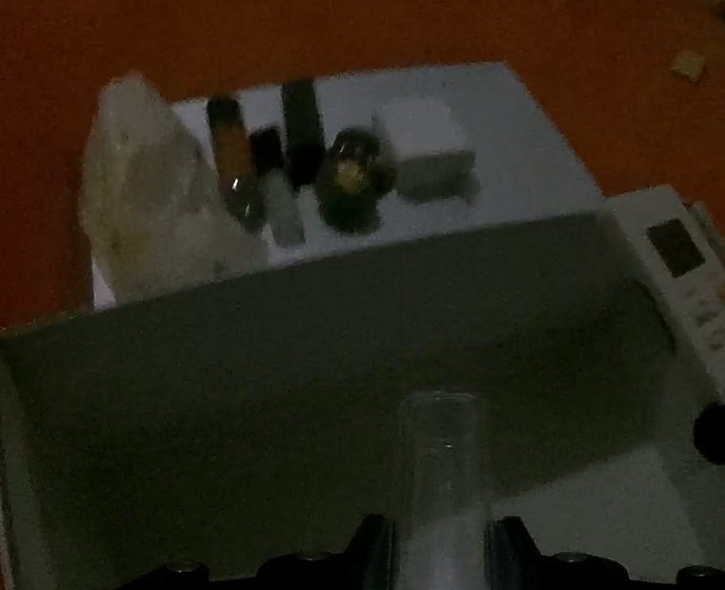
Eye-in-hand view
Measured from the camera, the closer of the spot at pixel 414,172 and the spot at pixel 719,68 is the spot at pixel 414,172.
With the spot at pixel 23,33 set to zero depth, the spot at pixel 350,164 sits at -17.6 centimetres.
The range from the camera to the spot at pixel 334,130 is 42.9 centimetres.
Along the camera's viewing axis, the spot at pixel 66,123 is 46.6 centimetres out.
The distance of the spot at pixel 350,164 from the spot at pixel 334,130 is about 7.2 centimetres.
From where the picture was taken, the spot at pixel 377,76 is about 47.1 centimetres away.
